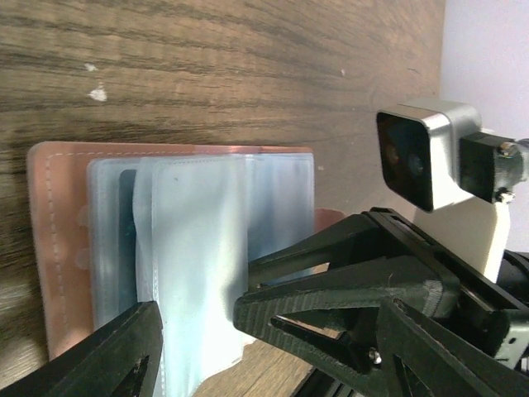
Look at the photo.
If someone crossed the dark strip at pixel (126, 240) over to the gripper's opposite side, would it move right or left as seen by the camera?
right
If a hand at the photo's centre reaches for the dark strip at pixel (126, 240), does it go left or right?
left
